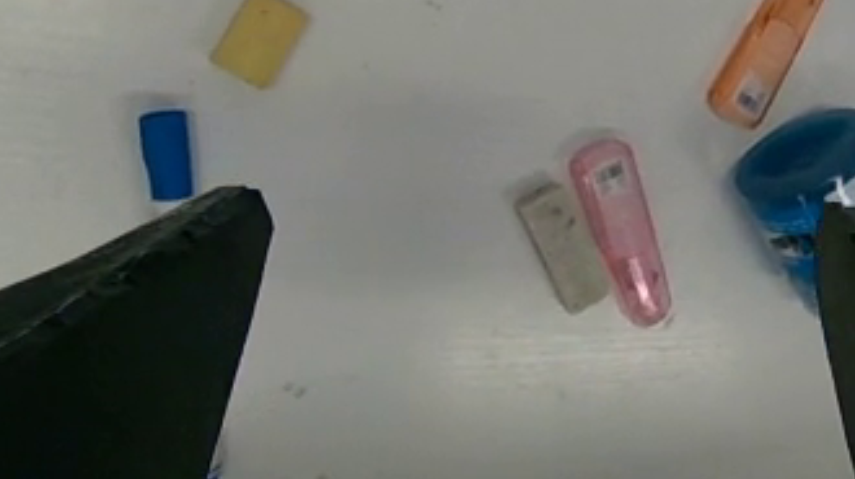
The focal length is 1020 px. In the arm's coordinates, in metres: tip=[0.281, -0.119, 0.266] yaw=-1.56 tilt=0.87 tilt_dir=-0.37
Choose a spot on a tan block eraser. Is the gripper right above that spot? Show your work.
Tan block eraser: at (260, 37)
Spot straight below the gripper: (290, 89)
Gap right in the image: about -0.011 m
Gap up in the image: about 0.020 m
Image right, in the arm's axes = (cos(yaw), sin(yaw)) = (cos(-1.56), sin(-1.56)) = (0.011, -1.000)
Image up, in the arm's axes = (-sin(yaw), cos(yaw)) = (1.000, 0.011)
Move = gap right * image right + gap up * image up = -0.011 * (0.011, -1.000) + 0.020 * (1.000, 0.011) = (0.020, 0.011) m
Goal = tip + move = (0.281, -0.119) + (0.020, 0.011) = (0.301, -0.108) m
Length of the move = sqrt(0.020^2 + 0.011^2) = 0.023 m
Lined up (within 0.02 m)? 0.023 >= 0.02, so no
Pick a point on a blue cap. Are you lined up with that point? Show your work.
Blue cap: at (164, 133)
Spot straight below the gripper: (290, 89)
Gap right in the image: about -0.044 m
Gap up in the image: about -0.014 m
Image right, in the arm's axes = (cos(yaw), sin(yaw)) = (cos(-1.56), sin(-1.56)) = (0.011, -1.000)
Image up, in the arm's axes = (-sin(yaw), cos(yaw)) = (1.000, 0.011)
Move = gap right * image right + gap up * image up = -0.044 * (0.011, -1.000) + (-0.014) * (1.000, 0.011) = (-0.014, 0.044) m
Goal = tip + move = (0.281, -0.119) + (-0.014, 0.044) = (0.267, -0.075) m
Length of the move = sqrt((-0.014)^2 + 0.044^2) = 0.046 m
Lined up (within 0.02 m)? 0.046 >= 0.02, so no
